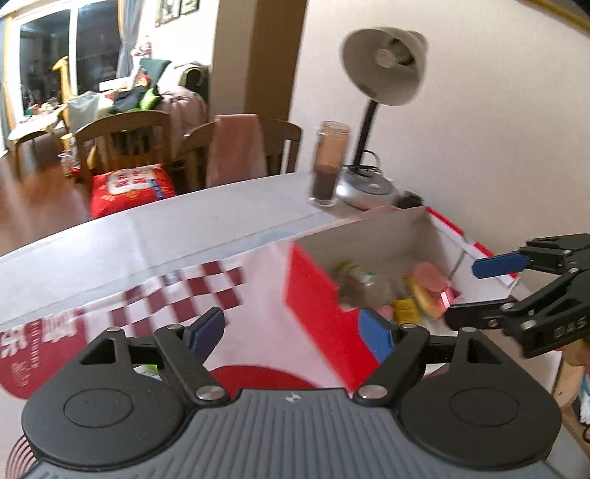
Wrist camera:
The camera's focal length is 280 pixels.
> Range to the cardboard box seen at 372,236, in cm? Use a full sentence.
The camera sees the cardboard box seen at 372,236 at a depth of 40.7 cm.
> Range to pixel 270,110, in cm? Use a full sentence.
The camera sees pixel 270,110 at a depth of 211.8 cm.
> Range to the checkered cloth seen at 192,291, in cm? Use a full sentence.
The camera sees the checkered cloth seen at 192,291 at a depth of 36.0 cm.
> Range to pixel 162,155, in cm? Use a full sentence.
The camera sees pixel 162,155 at a depth of 111.5 cm.
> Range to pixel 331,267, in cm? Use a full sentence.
The camera sees pixel 331,267 at a depth of 38.9 cm.
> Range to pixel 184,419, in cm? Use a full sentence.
The camera sees pixel 184,419 at a depth of 4.8 cm.
